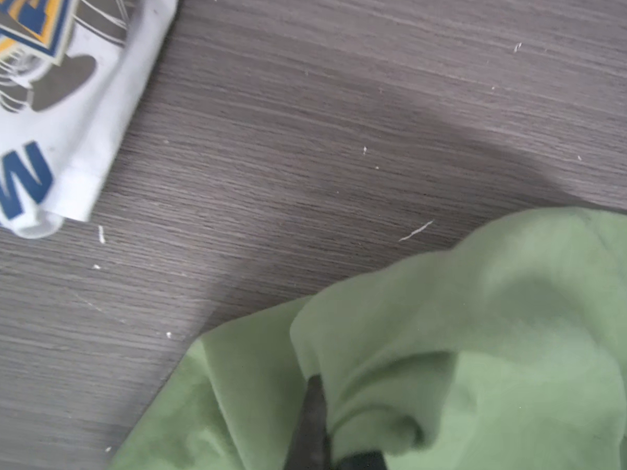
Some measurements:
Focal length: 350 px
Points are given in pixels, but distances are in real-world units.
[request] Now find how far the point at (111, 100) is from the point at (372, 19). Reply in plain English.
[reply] The 3D distance between the point at (372, 19) and the point at (111, 100) comes to 15.3 cm.
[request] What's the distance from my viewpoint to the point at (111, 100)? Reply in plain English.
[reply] Seen from the camera, the point at (111, 100) lies at a depth of 18.1 cm.
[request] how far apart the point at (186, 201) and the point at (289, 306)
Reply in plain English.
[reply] A string stretched from the point at (186, 201) to the point at (289, 306) would measure 8.4 cm.
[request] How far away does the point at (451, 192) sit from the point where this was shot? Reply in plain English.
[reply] From the viewpoint of this photo, the point at (451, 192) is 21.2 cm away.
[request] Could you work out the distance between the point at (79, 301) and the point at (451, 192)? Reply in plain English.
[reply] The point at (79, 301) and the point at (451, 192) sit about 22.9 cm from each other.
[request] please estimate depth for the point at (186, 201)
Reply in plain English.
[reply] Seen from the camera, the point at (186, 201) lies at a depth of 20.8 cm.
